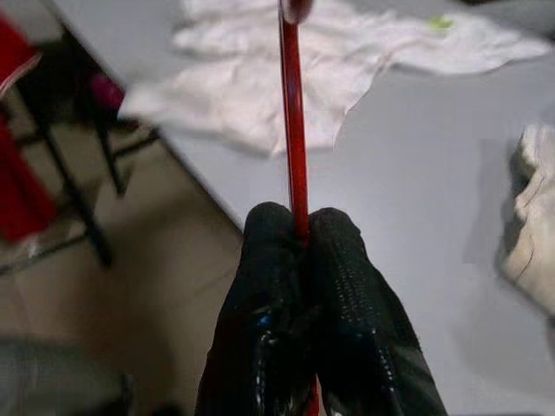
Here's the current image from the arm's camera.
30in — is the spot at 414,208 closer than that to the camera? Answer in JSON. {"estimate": true}
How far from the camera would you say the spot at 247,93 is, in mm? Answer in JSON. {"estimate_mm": 381}
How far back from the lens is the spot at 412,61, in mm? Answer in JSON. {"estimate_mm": 503}
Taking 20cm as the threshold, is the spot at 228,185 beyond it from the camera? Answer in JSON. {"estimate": true}
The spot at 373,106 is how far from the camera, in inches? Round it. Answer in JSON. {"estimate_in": 17}
